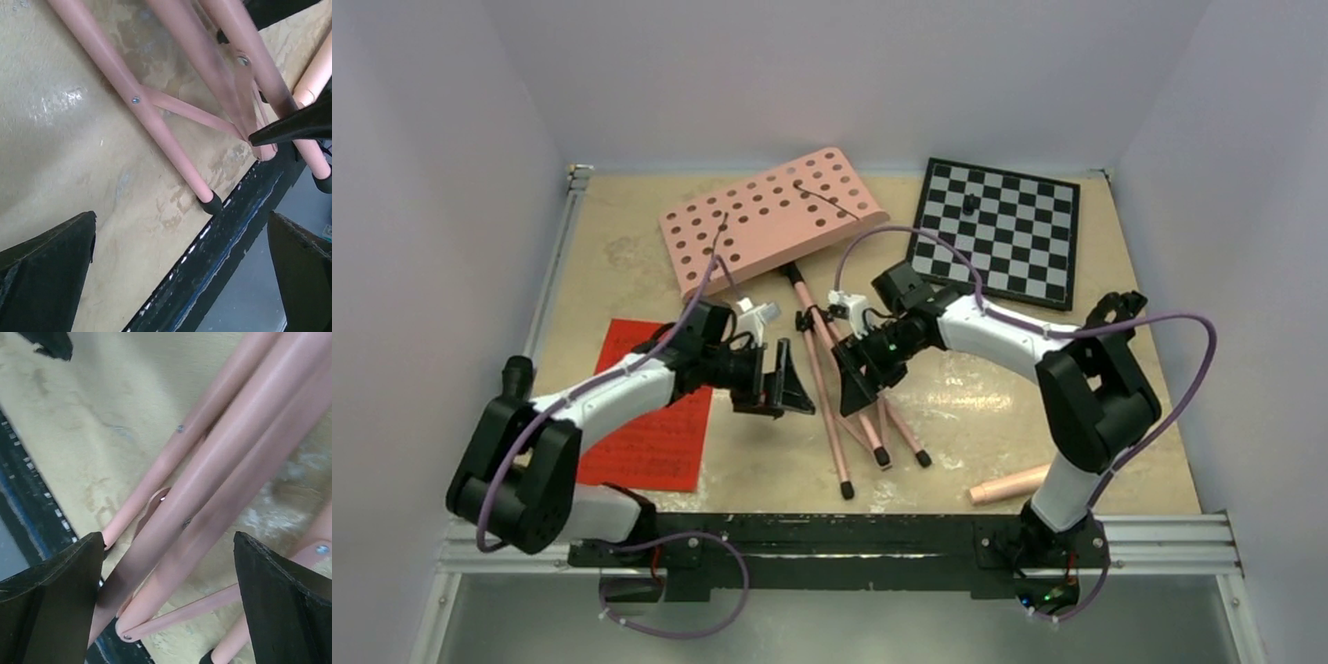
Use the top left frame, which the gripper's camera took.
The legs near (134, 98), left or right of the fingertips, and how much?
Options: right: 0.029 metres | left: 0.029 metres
left: 0.029 metres

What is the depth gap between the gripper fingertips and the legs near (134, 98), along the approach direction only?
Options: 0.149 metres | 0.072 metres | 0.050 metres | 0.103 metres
0.072 metres

